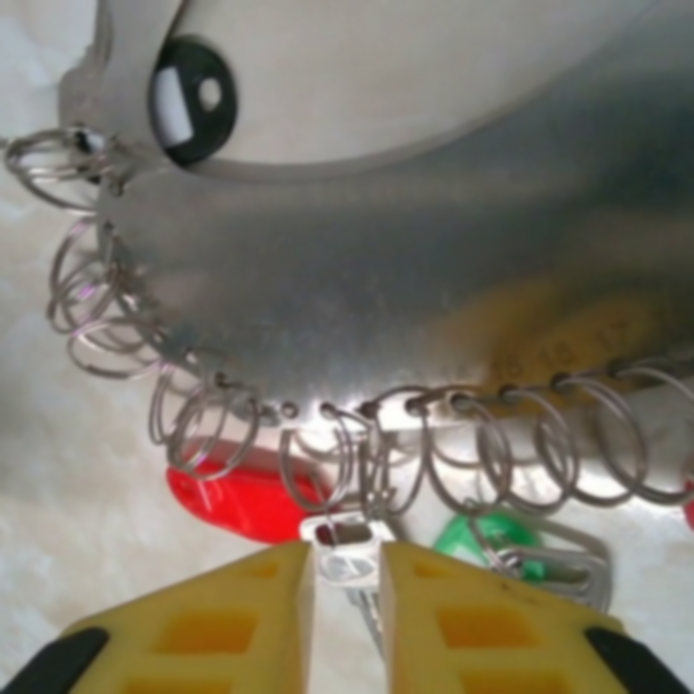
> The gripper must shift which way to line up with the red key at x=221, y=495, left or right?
Left
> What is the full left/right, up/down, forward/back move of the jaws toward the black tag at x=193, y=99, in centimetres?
3.1 centimeters left, 6.9 centimeters up, 5.8 centimeters forward
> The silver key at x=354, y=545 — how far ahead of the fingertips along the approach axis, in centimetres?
3.2 centimeters
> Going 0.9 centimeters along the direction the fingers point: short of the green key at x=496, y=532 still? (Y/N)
Y
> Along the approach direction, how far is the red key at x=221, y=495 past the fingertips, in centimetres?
4.5 centimeters
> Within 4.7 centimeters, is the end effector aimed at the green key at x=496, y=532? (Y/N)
Y
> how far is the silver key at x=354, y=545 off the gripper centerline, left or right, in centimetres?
0.2 centimeters right
